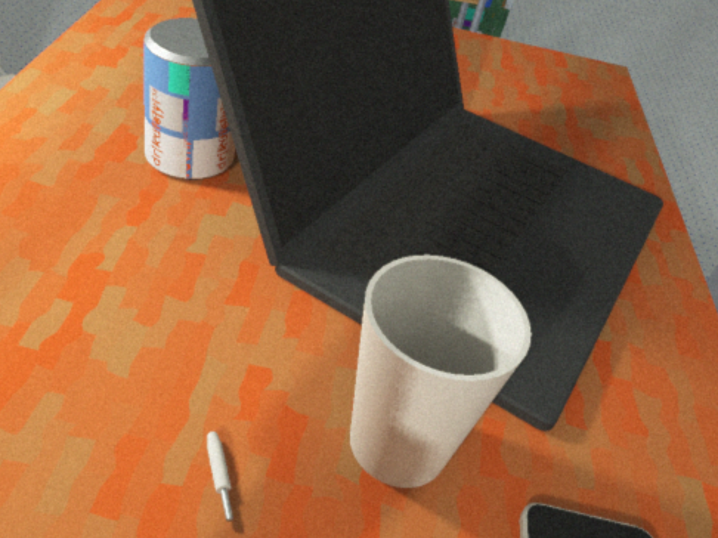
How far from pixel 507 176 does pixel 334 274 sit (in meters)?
0.223

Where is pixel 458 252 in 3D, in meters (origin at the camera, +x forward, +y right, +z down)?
(0.558, 0.077, -0.014)

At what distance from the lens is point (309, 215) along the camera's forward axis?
21.07 inches

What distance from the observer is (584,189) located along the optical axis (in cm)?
66.0

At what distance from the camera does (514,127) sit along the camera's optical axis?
2.453 feet

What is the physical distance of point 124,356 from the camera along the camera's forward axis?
443 millimetres

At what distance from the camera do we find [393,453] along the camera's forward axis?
388mm

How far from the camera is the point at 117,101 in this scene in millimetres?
648

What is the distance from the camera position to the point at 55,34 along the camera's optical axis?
2150 millimetres

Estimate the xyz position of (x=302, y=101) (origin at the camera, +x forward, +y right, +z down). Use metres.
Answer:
(0.513, -0.041, -0.121)

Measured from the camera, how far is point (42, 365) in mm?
427

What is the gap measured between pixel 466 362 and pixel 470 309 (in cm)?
3.4

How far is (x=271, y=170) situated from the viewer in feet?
1.618

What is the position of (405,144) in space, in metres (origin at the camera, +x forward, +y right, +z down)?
(0.642, 0.042, -0.113)
